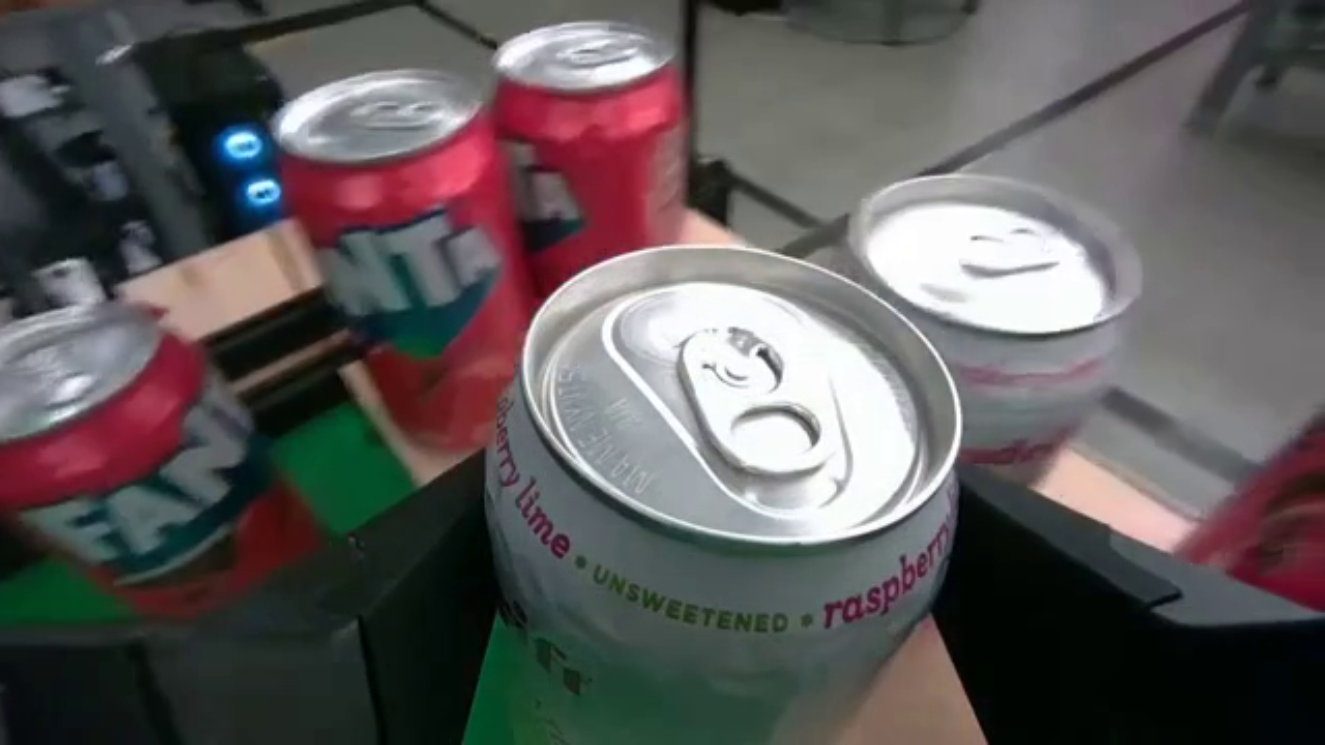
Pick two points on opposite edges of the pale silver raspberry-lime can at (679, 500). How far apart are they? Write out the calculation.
Physical size ~ 5.7 cm
Opposite edges: (485, 486), (954, 522)
Size in the image = sqrt((954 - 485)**2 + (522 - 486)**2) = 470 px
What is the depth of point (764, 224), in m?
1.878
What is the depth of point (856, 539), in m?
0.069
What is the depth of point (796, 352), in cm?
8.7
